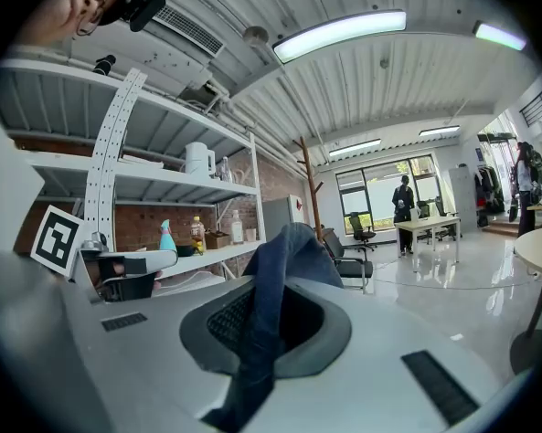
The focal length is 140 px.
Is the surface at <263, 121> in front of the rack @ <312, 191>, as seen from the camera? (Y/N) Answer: N
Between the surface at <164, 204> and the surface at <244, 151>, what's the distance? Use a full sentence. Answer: The segment joining the surface at <164, 204> and the surface at <244, 151> has a length of 0.85 metres.
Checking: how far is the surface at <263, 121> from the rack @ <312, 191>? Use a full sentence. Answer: The segment joining the surface at <263, 121> and the rack @ <312, 191> has a length of 2.02 metres.
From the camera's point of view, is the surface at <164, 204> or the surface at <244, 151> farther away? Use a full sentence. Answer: Between the surface at <244, 151> and the surface at <164, 204>, the more distant from the lens is the surface at <244, 151>.
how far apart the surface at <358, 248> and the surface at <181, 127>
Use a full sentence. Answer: A straight line from the surface at <358, 248> to the surface at <181, 127> would be 4.61 metres long.
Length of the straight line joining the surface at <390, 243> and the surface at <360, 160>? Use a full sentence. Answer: The distance separating the surface at <390, 243> and the surface at <360, 160> is roughly 2.74 metres.
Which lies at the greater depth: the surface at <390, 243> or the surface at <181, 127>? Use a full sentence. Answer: Between the surface at <390, 243> and the surface at <181, 127>, the more distant from the lens is the surface at <390, 243>.
